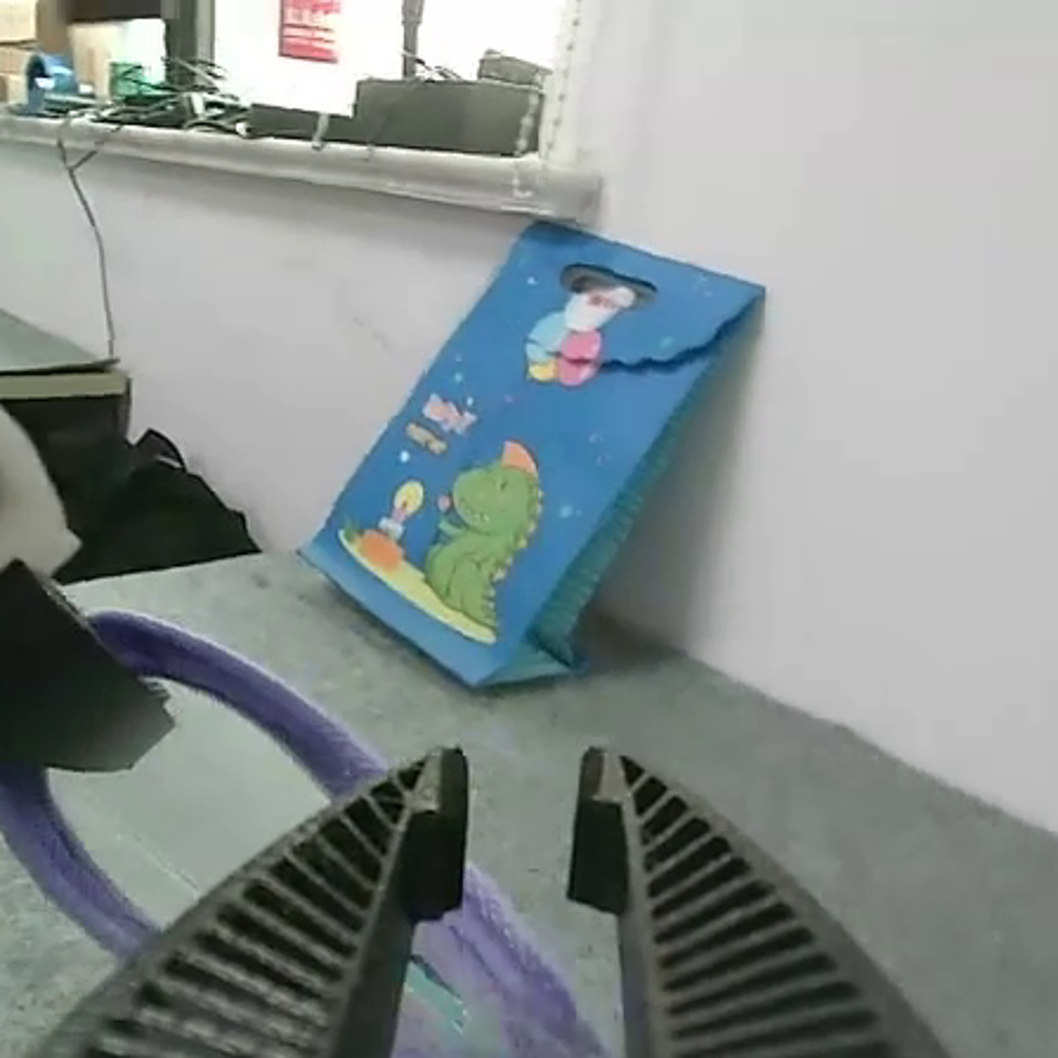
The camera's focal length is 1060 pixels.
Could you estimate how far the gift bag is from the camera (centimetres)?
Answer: 60.2cm
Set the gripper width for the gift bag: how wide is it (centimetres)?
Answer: 26.0cm
